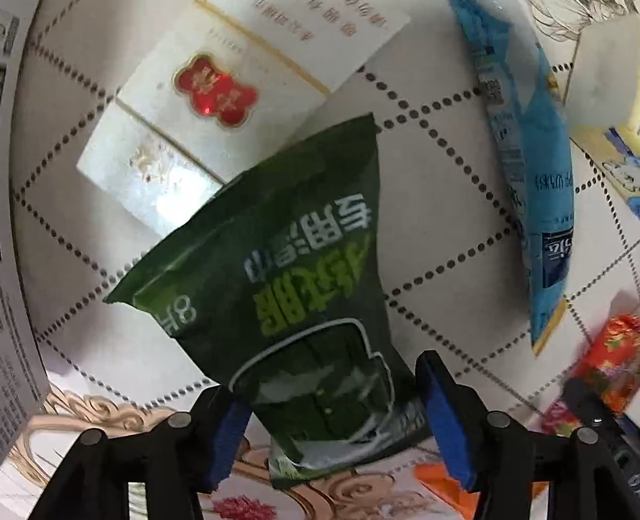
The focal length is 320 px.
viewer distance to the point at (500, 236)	10.8 cm
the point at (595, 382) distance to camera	12.7 cm
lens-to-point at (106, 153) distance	8.6 cm
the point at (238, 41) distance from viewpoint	7.9 cm
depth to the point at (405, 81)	8.8 cm
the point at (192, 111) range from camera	8.5 cm
